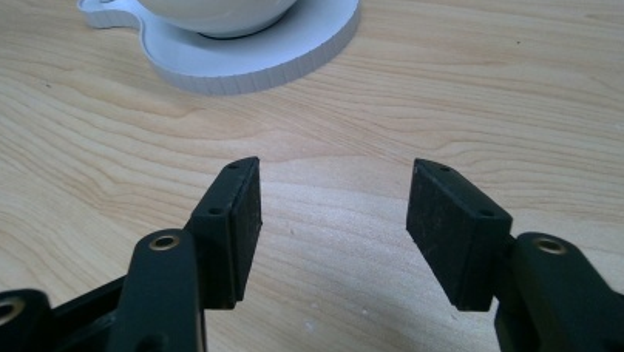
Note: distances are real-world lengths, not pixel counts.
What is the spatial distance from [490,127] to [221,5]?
6.30 inches

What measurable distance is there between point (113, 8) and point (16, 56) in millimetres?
96

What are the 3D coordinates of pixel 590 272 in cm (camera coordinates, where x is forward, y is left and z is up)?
(6.0, -5.0, -1.7)

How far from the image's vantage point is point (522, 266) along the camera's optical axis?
6.5cm

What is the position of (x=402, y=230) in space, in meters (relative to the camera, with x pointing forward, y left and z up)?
(0.151, -0.040, -0.024)

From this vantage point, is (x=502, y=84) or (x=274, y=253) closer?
(x=274, y=253)

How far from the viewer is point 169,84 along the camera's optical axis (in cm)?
23.2

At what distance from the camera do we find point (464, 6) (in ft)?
0.787

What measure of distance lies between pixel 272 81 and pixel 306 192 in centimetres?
8.4

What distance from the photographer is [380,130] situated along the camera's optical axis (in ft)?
0.605

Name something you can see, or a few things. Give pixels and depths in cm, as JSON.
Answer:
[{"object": "bowl", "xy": [221, 6], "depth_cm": 18.6}]

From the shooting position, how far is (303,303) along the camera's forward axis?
5.44 inches

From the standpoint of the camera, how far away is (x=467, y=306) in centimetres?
7.9

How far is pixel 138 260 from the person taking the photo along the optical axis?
63mm

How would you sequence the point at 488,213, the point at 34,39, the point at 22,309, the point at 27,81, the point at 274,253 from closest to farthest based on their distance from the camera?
the point at 22,309
the point at 488,213
the point at 274,253
the point at 27,81
the point at 34,39

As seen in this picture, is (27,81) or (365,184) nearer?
(365,184)

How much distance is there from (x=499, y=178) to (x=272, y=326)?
0.403ft

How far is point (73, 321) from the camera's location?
2.42 inches
